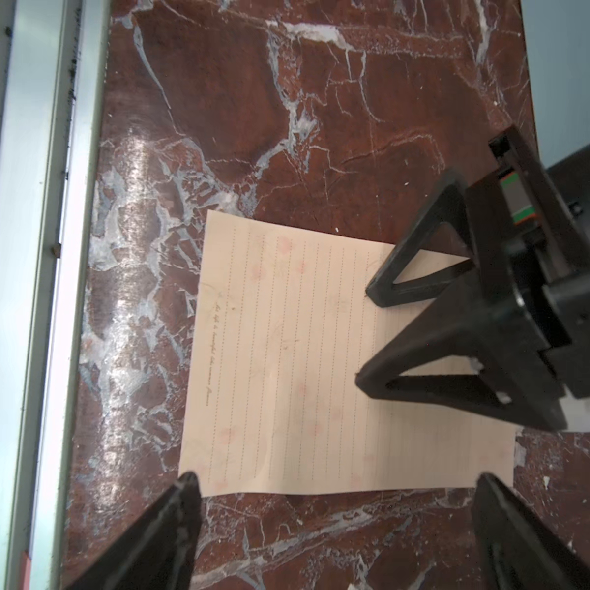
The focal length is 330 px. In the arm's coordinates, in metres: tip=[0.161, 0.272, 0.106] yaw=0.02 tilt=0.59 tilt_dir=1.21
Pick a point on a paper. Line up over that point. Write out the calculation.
Paper: at (285, 431)
Going straight down, the gripper lands at: (295, 404)
Gap right in the image: about -0.005 m
Gap up in the image: about -0.014 m
Image right, in the arm's axes = (cos(yaw), sin(yaw)) = (cos(0.02), sin(0.02)) = (1.000, 0.020)
Image up, in the arm's axes = (-sin(yaw), cos(yaw)) = (-0.020, 1.000)
Move = gap right * image right + gap up * image up = -0.005 * (1.000, 0.020) + (-0.014) * (-0.020, 1.000) = (-0.005, -0.014) m
New position = tip + move = (0.161, 0.272) + (-0.005, -0.014) = (0.156, 0.258) m
Length of the move = sqrt((-0.005)^2 + (-0.014)^2) = 0.015 m
Lined up before moving (within 0.02 m)? 0.015 < 0.02, so yes
